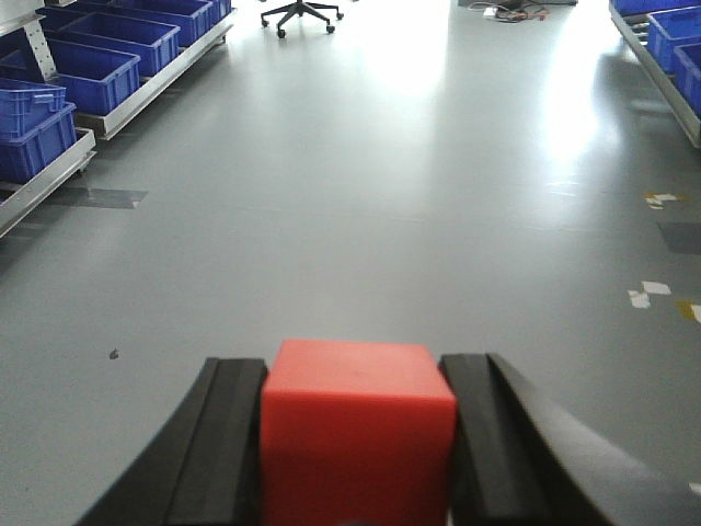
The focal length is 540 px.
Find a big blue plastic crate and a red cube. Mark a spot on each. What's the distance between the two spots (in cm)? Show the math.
Big blue plastic crate: at (149, 38), depth ≈ 282.7 cm
Red cube: at (358, 415), depth ≈ 9.3 cm
Offset across the image ≈ 151.6 cm
Depth offset = 282.7 − 9.3 = 273.4 cm
Total distance = √(offset across the image² + depth offset²) = √(151.6² + 273.4²) = 312.6 cm
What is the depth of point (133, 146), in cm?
255.2
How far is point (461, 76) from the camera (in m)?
3.051
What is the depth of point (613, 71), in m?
2.947
